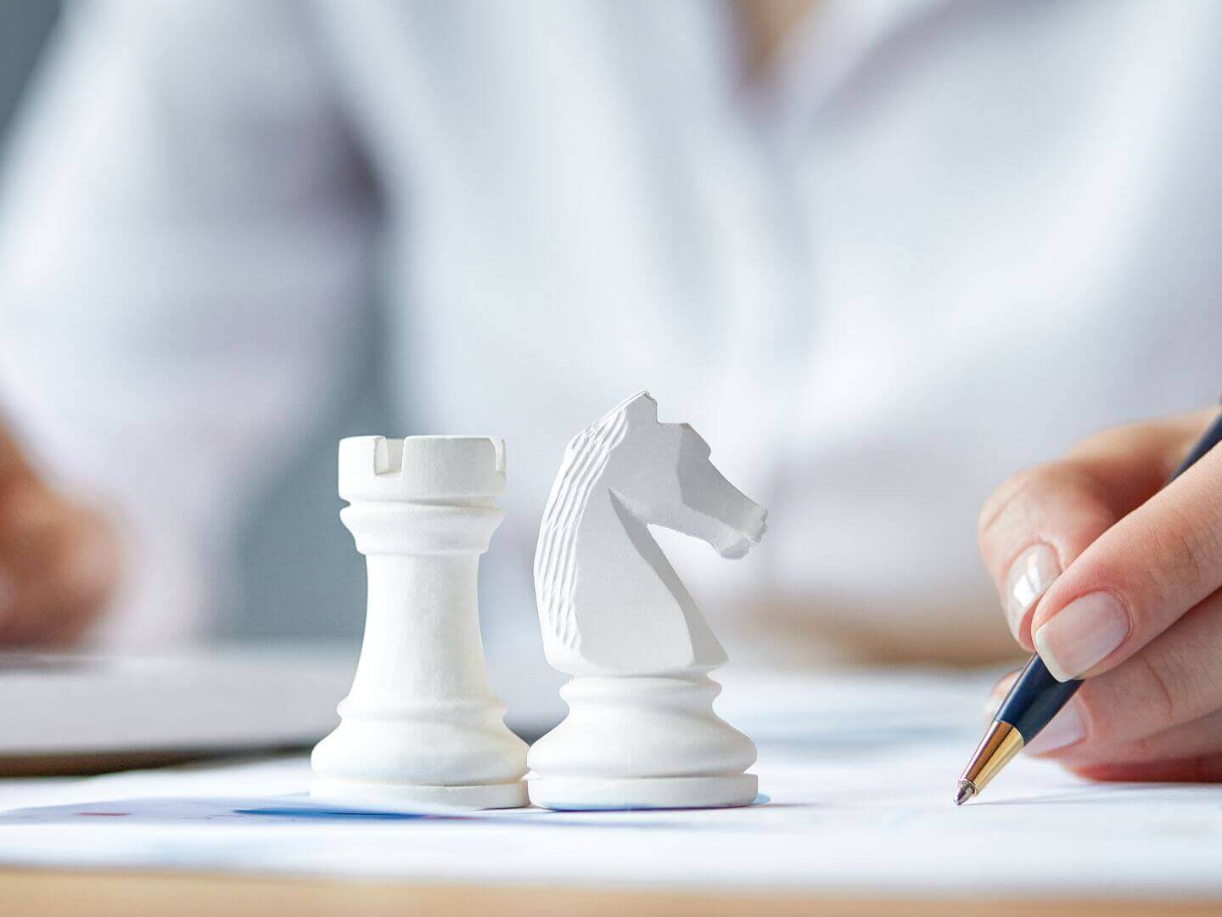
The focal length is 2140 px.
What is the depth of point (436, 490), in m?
0.299
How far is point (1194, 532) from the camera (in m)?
0.326
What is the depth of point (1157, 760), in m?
0.342
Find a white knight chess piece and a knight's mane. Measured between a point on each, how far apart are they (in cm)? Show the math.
White knight chess piece: pixel (637, 621), depth ≈ 30.1 cm
Knight's mane: pixel (568, 522), depth ≈ 30.4 cm
Gap in the image plane ≈ 1.7 cm
Depth gap = 30.4 − 30.1 = 0.3 cm
Distance = √(gap in the image plane² + depth gap²) = √(1.7² + 0.3²) = 1.7 cm
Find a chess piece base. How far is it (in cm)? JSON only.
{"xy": [641, 791], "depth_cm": 29.4}
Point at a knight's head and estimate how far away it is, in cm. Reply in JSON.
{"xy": [678, 480], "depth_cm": 30.3}
